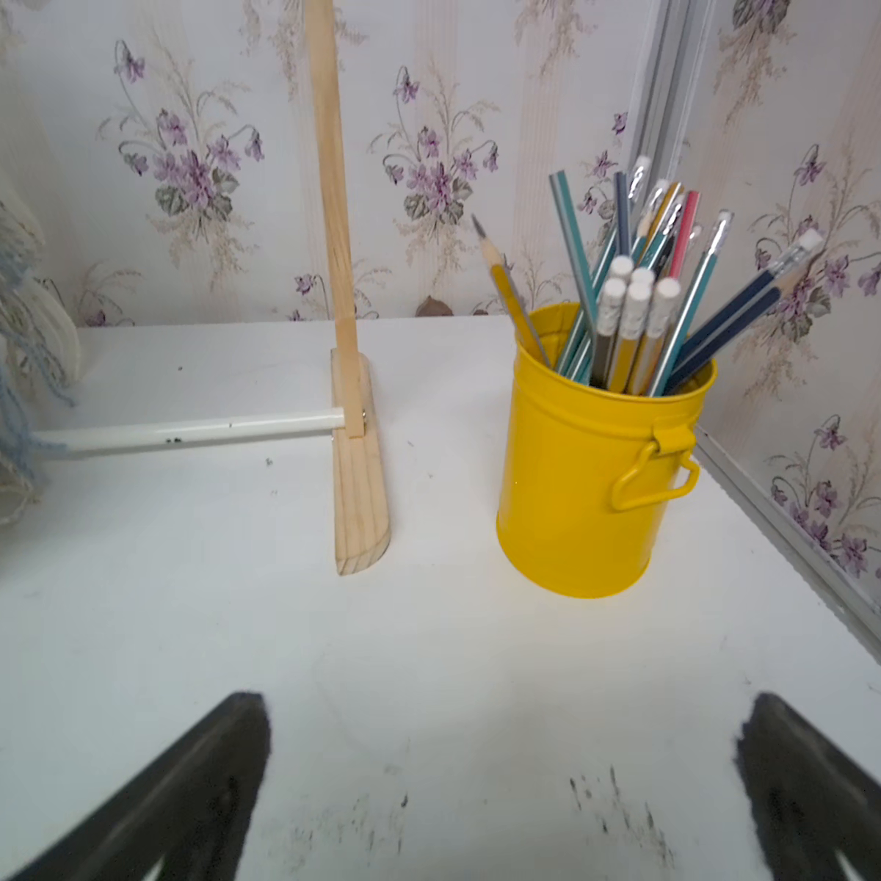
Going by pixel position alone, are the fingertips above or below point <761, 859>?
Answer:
In the picture, the fingertips are above point <761, 859>.
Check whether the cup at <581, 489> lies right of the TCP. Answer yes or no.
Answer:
yes
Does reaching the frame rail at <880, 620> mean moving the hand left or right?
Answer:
Hmm, right.
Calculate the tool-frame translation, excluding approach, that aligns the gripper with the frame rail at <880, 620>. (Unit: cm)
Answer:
Move 25.5 centimetres to the right and 15.8 centimetres down.
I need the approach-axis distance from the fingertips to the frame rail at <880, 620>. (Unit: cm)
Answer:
Close to 18.2 centimetres.
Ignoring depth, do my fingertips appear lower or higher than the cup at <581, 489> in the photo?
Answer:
In the photo, the fingertips appear lower than the cup at <581, 489>.
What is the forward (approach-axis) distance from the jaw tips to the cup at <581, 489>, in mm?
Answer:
126 millimetres ahead.
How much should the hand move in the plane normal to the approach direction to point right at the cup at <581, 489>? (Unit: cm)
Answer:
To line the gripper up with the cup at <581, 489> in its own frame, it should move 3.8 centimetres to the right and 2.9 centimetres down.
